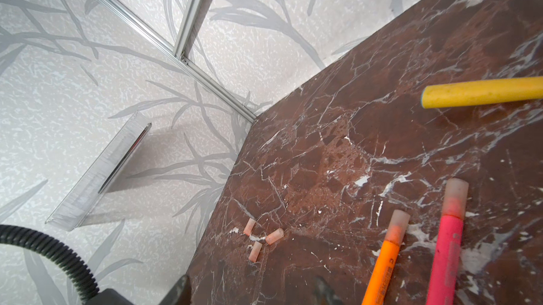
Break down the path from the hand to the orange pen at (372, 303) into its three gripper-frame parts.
12.6 centimetres to the right, then 11.6 centimetres down, then 6.0 centimetres forward.
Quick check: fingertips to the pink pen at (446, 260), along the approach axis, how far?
Approximately 5.9 centimetres.
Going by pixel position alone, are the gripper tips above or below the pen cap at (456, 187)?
Below.
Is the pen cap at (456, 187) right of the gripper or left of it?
Right.
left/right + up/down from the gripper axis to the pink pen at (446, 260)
17.3 centimetres to the right, then 5.7 centimetres down.
